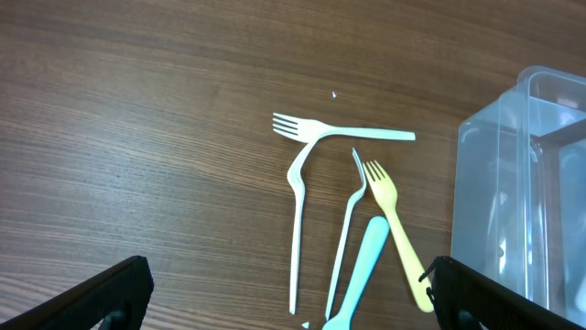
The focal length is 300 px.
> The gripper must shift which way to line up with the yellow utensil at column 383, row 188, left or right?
right
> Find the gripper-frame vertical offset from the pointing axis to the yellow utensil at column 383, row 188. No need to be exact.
down by 9 centimeters
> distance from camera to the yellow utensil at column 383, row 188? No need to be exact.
32 centimeters
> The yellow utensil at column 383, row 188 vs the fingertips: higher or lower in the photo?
higher
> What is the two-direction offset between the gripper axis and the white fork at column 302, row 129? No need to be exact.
right by 1 centimeter, down by 4 centimeters
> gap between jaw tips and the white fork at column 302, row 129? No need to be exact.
24 centimeters
